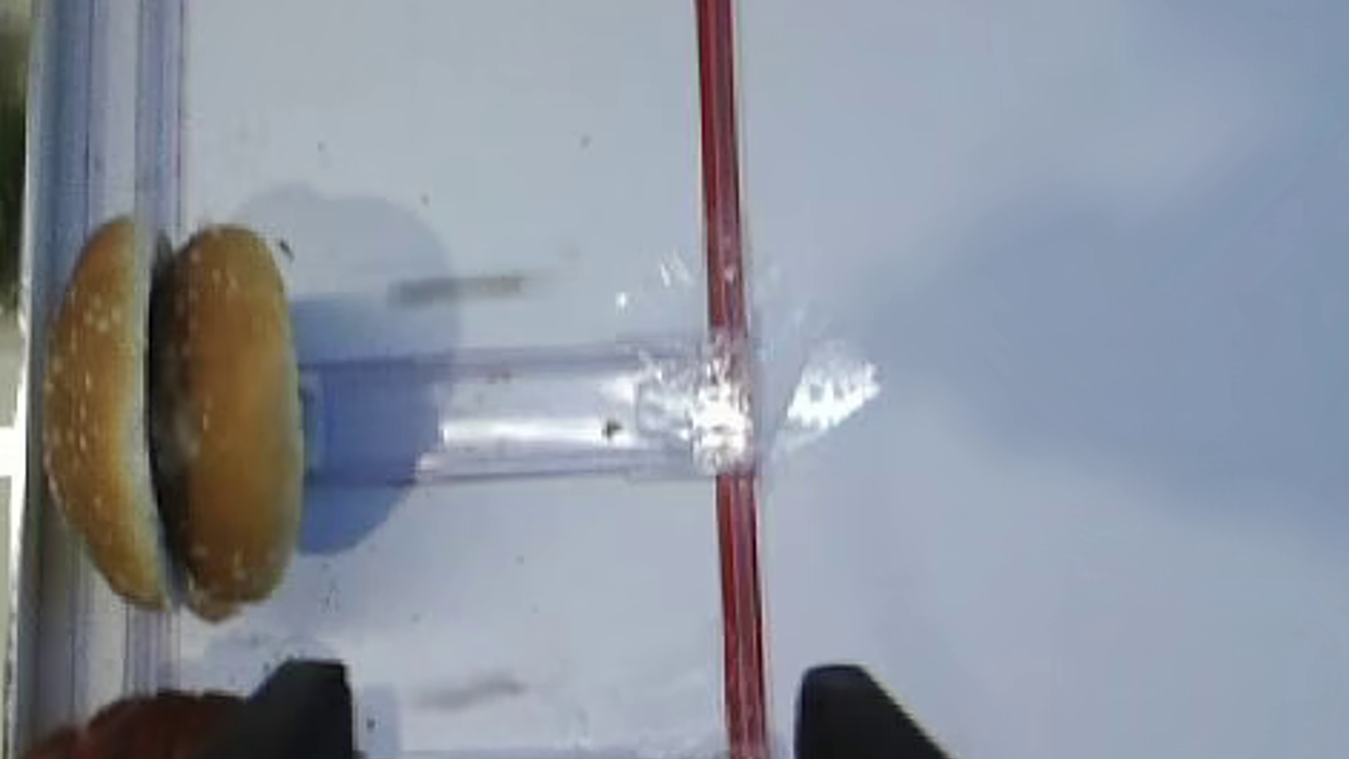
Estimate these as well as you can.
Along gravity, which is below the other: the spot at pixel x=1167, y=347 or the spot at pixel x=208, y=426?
The spot at pixel x=1167, y=347.
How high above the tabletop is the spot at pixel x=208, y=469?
7.8 centimeters.
